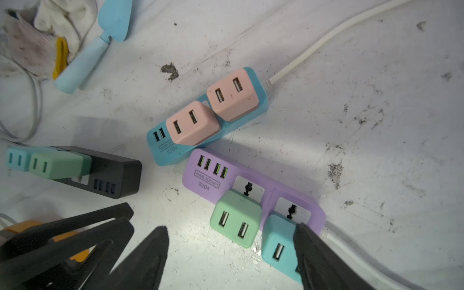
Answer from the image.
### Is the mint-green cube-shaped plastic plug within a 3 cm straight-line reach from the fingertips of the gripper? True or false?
false

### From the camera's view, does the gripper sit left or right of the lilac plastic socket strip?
right

